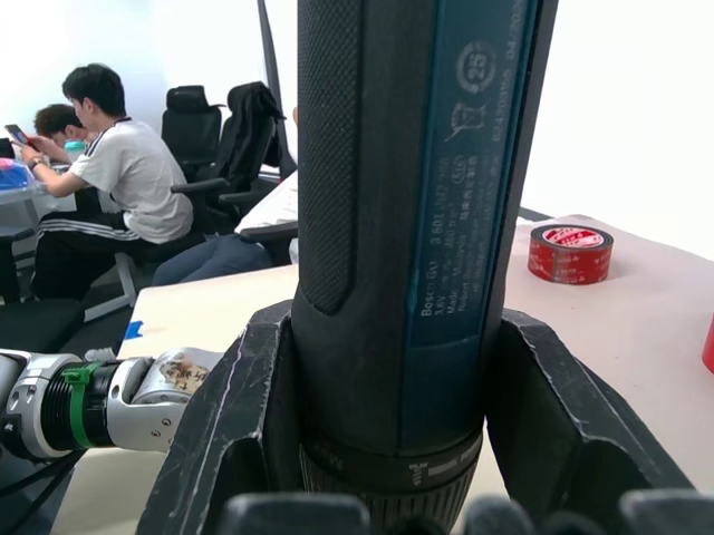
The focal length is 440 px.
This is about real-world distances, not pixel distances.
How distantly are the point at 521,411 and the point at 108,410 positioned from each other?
0.277 metres

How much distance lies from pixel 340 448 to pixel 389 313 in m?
0.028

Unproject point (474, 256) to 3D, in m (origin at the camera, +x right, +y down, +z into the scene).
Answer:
(0.016, -0.001, 0.061)

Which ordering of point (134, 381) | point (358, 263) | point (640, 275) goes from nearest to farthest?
point (358, 263), point (134, 381), point (640, 275)

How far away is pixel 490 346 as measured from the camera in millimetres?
72

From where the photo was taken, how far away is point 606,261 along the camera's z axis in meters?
0.559

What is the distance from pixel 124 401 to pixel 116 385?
0.046 ft

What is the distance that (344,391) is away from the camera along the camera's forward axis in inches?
2.70

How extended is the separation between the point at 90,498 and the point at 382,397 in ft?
1.102

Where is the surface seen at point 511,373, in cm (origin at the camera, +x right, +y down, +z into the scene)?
(2.5, 1.8, 7.1)

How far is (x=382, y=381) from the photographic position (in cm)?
6.6

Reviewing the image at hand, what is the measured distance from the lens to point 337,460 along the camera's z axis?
0.245 feet

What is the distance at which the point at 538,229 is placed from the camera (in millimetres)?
619

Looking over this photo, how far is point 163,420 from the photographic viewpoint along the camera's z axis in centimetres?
26.6

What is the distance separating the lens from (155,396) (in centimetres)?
26.3

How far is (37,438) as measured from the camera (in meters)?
0.269

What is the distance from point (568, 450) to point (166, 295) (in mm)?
626

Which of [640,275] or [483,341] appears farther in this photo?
[640,275]

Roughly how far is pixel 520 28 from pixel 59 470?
14.98 inches

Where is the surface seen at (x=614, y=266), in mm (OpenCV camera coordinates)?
(354, 3, 599)

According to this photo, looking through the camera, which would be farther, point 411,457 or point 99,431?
point 99,431

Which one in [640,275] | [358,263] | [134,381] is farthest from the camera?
[640,275]

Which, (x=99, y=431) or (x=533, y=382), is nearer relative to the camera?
(x=533, y=382)
